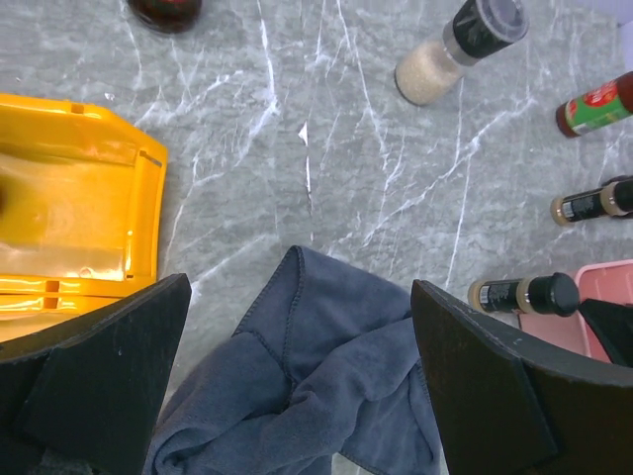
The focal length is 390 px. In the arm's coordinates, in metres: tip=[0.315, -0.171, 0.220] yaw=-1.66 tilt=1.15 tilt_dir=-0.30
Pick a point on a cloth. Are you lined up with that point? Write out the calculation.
Cloth: pixel (317, 376)
Where the gripper would land if lowered straight down: (211, 307)
Gap right in the image: about 0.081 m
Gap up in the image: about -0.054 m
Image right, in the arm's axes = (cos(yaw), sin(yaw)) = (cos(-1.66), sin(-1.66)) = (-0.089, -0.996)
Image up, in the arm's axes = (-sin(yaw), cos(yaw)) = (0.996, -0.089)
Move = gap right * image right + gap up * image up = 0.081 * (-0.089, -0.996) + (-0.054) * (0.996, -0.089) = (-0.061, -0.076) m
Goal = tip + move = (0.315, -0.171) + (-0.061, -0.076) = (0.254, -0.247) m
Distance to move = sqrt((-0.061)^2 + (-0.076)^2) = 0.097 m
Lined up (within 0.02 m)? 0.097 >= 0.02, so no
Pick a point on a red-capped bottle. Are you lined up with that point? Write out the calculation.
Red-capped bottle: pixel (163, 15)
Where the gripper would land if lowered straight down: (211, 307)
Gap right in the image: about -0.063 m
Gap up in the image: about 0.244 m
Image right, in the arm's axes = (cos(yaw), sin(yaw)) = (cos(-1.66), sin(-1.66)) = (-0.089, -0.996)
Image up, in the arm's axes = (-sin(yaw), cos(yaw)) = (0.996, -0.089)
Move = gap right * image right + gap up * image up = -0.063 * (-0.089, -0.996) + 0.244 * (0.996, -0.089) = (0.249, 0.041) m
Goal = tip + move = (0.315, -0.171) + (0.249, 0.041) = (0.564, -0.130) m
Distance to move = sqrt(0.249^2 + 0.041^2) = 0.252 m
Lined up (within 0.02 m)? 0.252 >= 0.02, so no
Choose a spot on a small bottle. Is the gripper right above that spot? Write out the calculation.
Small bottle: pixel (550, 294)
Where the gripper would land if lowered straight down: (211, 307)
Gap right in the image: about 0.283 m
Gap up in the image: about 0.015 m
Image right, in the arm's axes = (cos(yaw), sin(yaw)) = (cos(-1.66), sin(-1.66)) = (-0.089, -0.996)
Image up, in the arm's axes = (-sin(yaw), cos(yaw)) = (0.996, -0.089)
Move = gap right * image right + gap up * image up = 0.283 * (-0.089, -0.996) + 0.015 * (0.996, -0.089) = (-0.010, -0.283) m
Goal = tip + move = (0.315, -0.171) + (-0.010, -0.283) = (0.305, -0.454) m
Distance to move = sqrt((-0.010)^2 + (-0.283)^2) = 0.283 m
Lined up (within 0.02 m)? 0.283 >= 0.02, so no
